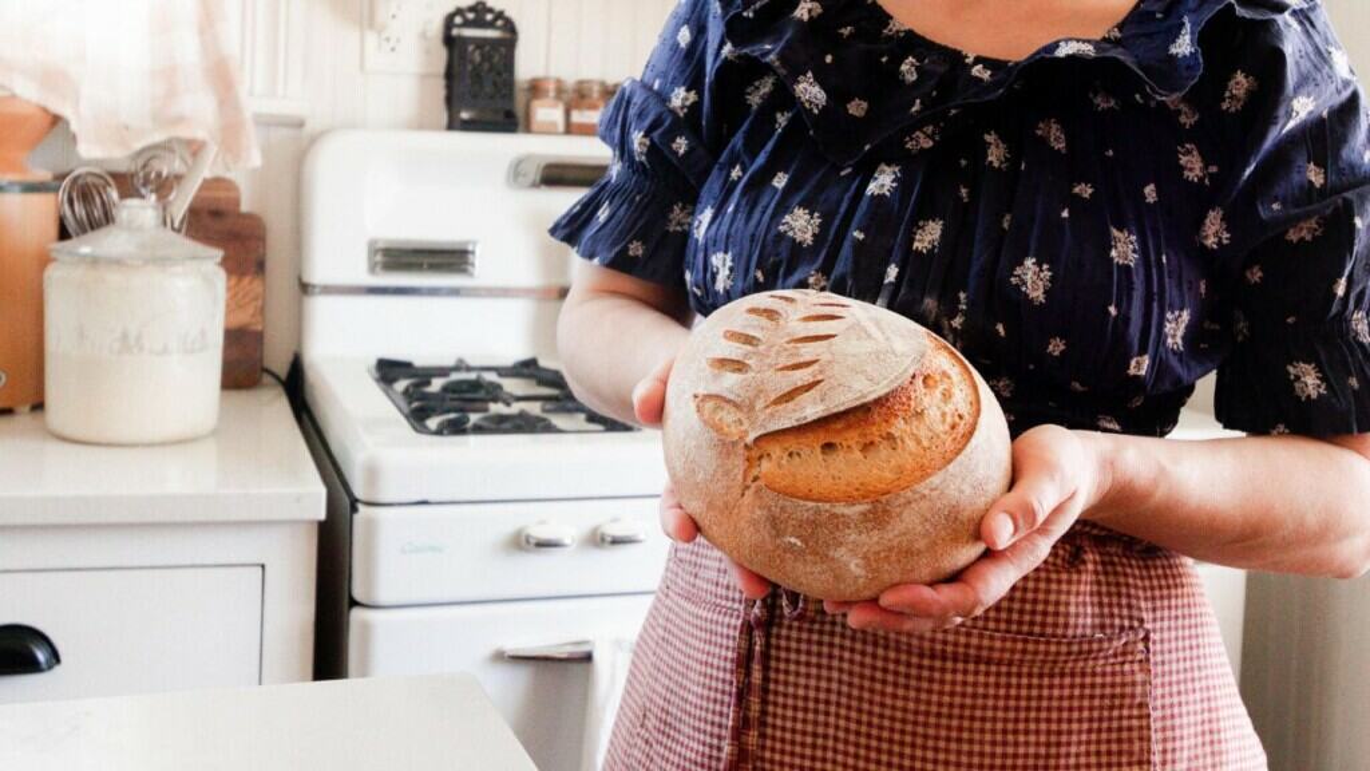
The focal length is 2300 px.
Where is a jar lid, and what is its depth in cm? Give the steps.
Pixel: (134, 238)
Endpoints: (52, 244), (222, 252)
Span in the image = sqrt((222 - 52)^2 + (252 - 244)^2) = 170 px
Real span: about 17.9 cm
Depth = focal length * real span / span in the image = 2300 * 17.9 / 170 = 242.2 cm
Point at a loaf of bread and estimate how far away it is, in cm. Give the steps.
Pixel: (834, 443)
Endpoints: (672, 372), (984, 511)
Span in the image = sqrt((984 - 672)^2 + (511 - 372)^2) = 342 px
Real span: about 20.5 cm
Depth = focal length * real span / span in the image = 2300 * 20.5 / 342 = 137.9 cm
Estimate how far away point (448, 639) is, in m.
2.30
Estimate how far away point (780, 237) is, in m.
1.51
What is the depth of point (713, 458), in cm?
139.0
